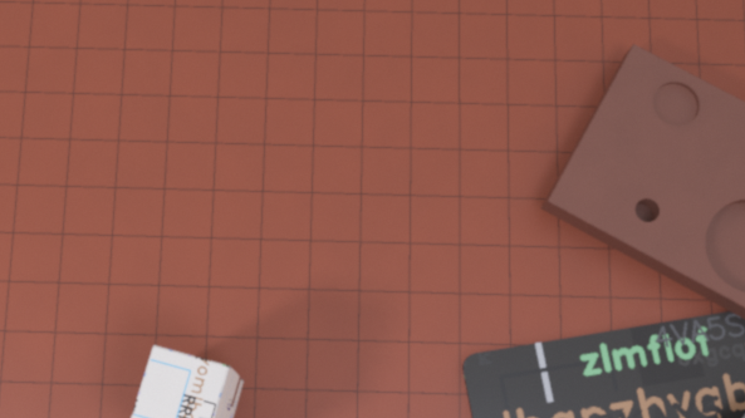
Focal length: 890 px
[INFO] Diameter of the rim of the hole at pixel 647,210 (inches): 0.5 in
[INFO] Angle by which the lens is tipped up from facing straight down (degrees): 16 deg
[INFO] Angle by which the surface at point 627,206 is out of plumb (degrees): 90 deg
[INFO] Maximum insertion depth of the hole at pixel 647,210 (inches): 0.4 in
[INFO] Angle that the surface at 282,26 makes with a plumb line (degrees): 90 deg
